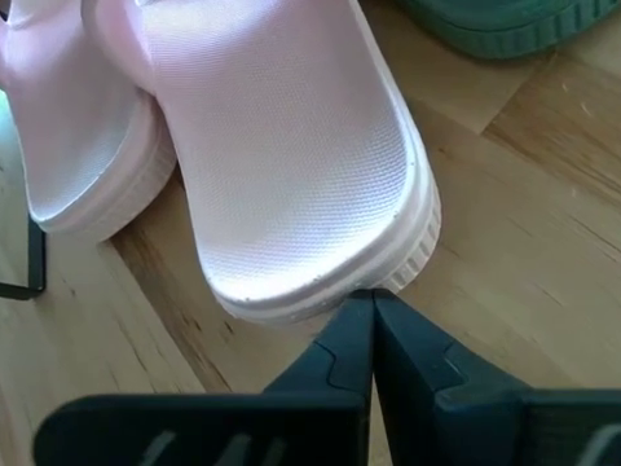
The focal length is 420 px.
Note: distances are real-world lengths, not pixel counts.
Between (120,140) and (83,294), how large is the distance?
79 millimetres

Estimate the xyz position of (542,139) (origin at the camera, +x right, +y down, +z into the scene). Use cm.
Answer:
(7.4, -3.0, 12.9)

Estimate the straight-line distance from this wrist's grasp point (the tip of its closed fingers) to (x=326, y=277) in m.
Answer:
0.01

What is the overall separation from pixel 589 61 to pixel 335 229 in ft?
0.33

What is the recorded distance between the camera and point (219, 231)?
137 mm

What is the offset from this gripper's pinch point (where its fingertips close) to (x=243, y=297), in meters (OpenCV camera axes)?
(-0.035, -0.001, 0.012)

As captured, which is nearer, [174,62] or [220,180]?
[220,180]

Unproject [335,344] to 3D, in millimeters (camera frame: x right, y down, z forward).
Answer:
(5, 19, 73)

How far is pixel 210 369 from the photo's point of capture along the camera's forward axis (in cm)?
15.8

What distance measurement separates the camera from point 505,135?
135 mm

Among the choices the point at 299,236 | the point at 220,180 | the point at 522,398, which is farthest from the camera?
the point at 220,180

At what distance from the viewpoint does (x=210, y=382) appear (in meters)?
0.16

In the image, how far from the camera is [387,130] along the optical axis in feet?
0.39

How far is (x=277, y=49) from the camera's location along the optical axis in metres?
0.15

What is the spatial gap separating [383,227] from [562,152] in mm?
66

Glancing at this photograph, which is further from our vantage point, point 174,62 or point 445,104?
point 174,62

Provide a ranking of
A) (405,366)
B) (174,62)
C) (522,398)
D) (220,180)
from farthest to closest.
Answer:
(174,62), (220,180), (405,366), (522,398)

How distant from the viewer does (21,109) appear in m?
0.22

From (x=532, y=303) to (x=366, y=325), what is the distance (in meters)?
0.06

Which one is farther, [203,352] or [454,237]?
[203,352]

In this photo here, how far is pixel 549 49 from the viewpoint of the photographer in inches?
5.39

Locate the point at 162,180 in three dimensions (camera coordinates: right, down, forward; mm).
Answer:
(-66, -24, 192)

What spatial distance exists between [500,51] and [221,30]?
106 mm

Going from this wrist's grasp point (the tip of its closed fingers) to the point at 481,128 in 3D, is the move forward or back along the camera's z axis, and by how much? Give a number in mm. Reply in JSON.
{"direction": "forward", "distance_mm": 31}

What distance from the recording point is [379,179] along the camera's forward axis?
11.4cm

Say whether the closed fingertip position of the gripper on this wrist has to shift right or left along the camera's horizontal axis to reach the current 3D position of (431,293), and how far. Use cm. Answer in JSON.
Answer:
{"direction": "right", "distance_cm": 2.2}

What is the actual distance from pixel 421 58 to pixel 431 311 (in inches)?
3.81
